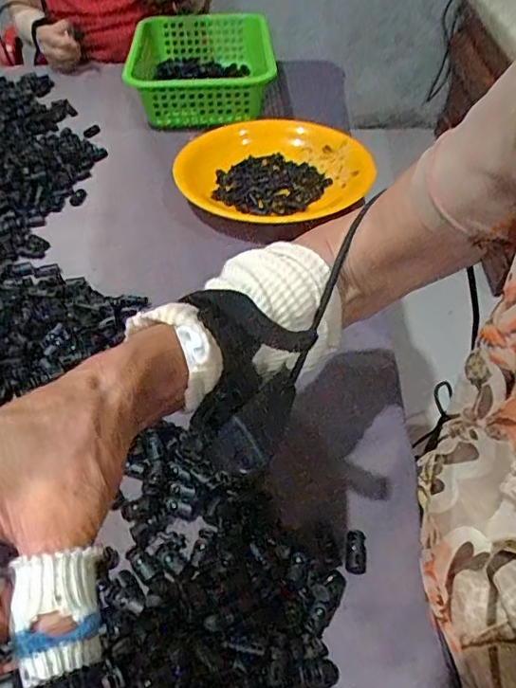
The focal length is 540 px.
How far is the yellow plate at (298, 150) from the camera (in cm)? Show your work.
Opposite edges: (172, 171), (376, 171)
Real size ≈ 26.1 cm
Size in the image = 376 − 172 = 204 px
Depth = focal length × real size ÷ size in the image = 540 × 26.1 ÷ 204 = 69.1 cm
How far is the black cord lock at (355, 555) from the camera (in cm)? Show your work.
Opposite edges: (356, 530), (355, 575)
Real size ≈ 3.1 cm
Size in the image = √((356 − 355)² + (575 − 530)²) = 45 px
Depth = focal length × real size ÷ size in the image = 540 × 3.1 ÷ 45 = 37.2 cm
